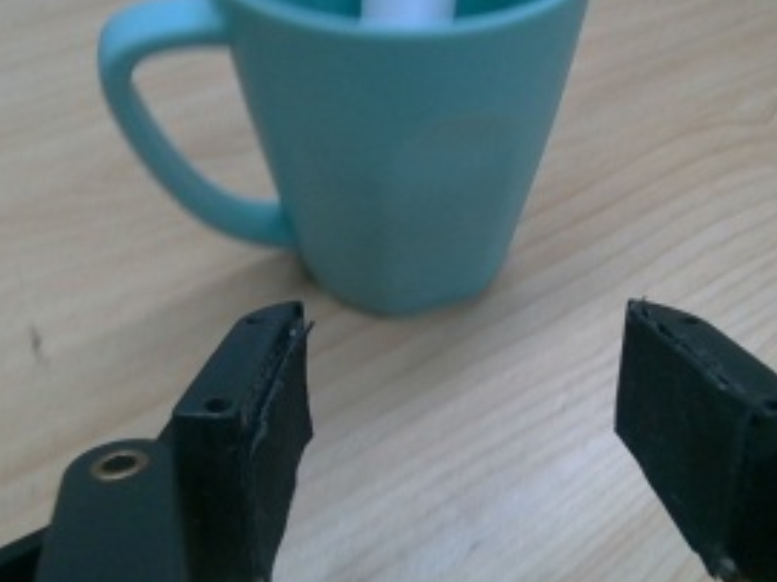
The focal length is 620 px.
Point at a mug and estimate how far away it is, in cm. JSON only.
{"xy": [399, 113], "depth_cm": 13.2}
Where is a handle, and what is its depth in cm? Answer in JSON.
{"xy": [173, 21], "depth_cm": 13.6}
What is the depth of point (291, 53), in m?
0.13
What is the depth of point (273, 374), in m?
0.08
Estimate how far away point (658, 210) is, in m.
0.23
